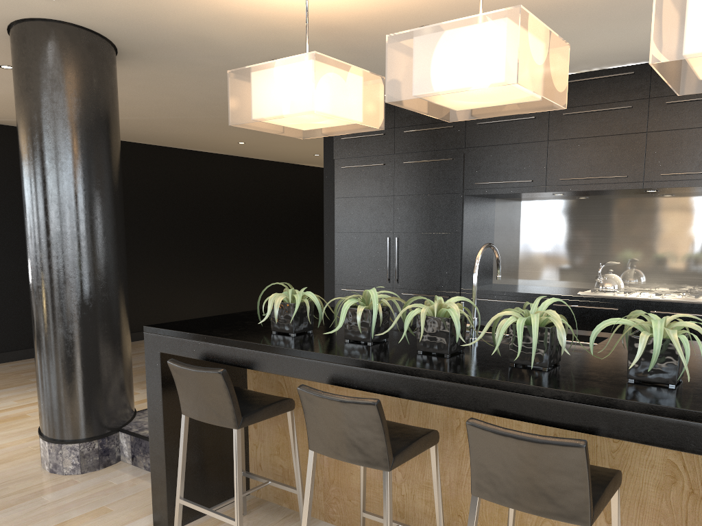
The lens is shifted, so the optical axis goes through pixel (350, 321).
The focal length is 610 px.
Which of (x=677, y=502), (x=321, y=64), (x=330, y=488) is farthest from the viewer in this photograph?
(x=330, y=488)

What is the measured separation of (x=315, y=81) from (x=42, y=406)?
273 centimetres

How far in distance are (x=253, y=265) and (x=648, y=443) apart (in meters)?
9.01

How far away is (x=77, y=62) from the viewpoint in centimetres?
359

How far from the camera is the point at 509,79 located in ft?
6.87

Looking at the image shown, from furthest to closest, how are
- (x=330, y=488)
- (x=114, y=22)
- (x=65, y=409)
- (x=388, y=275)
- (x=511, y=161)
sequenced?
1. (x=388, y=275)
2. (x=511, y=161)
3. (x=65, y=409)
4. (x=114, y=22)
5. (x=330, y=488)

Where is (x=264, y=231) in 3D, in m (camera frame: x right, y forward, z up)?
(-1.49, 10.38, 1.53)

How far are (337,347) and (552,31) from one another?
1468 mm

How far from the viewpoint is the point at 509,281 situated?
5.82 meters

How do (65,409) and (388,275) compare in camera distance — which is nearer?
(65,409)

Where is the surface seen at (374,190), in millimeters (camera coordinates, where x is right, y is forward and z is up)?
(226, 5793, 1247)

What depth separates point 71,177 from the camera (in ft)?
11.9

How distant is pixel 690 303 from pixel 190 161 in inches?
279

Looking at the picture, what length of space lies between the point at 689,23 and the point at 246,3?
7.46 ft

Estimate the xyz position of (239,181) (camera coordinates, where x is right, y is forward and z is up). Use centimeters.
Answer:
(-181, 982, 226)

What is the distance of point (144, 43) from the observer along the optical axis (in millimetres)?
3904

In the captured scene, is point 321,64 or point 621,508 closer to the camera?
point 621,508

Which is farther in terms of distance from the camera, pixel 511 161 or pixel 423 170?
pixel 423 170

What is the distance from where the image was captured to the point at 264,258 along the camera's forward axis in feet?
34.3

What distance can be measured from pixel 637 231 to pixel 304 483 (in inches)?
143

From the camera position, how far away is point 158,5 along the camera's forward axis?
325 centimetres

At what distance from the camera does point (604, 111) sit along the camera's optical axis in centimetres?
451

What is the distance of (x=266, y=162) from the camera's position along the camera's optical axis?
1028 centimetres
